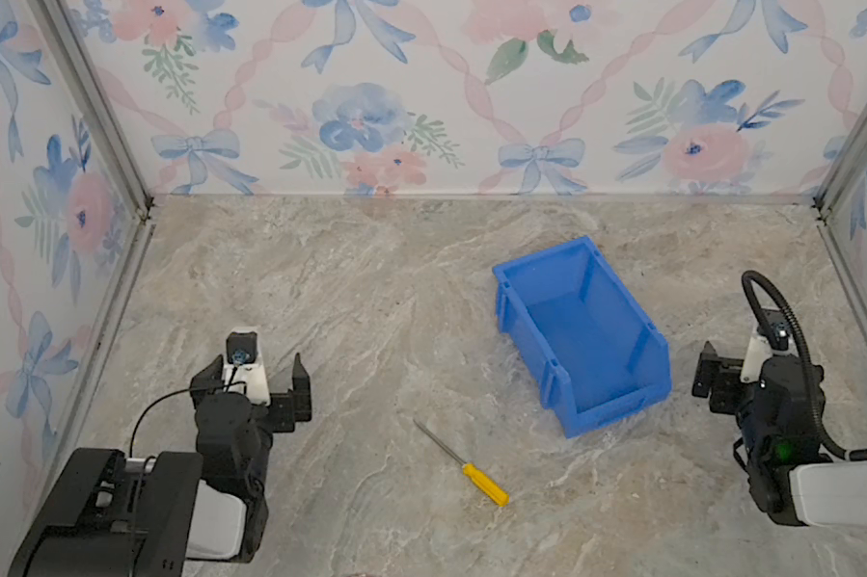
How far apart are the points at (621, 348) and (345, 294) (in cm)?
41.6
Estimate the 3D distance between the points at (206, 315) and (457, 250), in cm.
39.8
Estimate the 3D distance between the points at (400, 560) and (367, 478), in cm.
11.2
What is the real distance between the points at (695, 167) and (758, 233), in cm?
14.9
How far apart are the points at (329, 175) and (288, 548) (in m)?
0.617
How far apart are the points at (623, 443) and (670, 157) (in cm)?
50.4
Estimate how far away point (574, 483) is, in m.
0.914
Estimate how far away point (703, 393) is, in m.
0.908
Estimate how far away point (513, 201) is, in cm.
122.9
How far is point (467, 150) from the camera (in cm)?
118.7
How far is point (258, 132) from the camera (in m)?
1.153
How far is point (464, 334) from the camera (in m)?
1.059
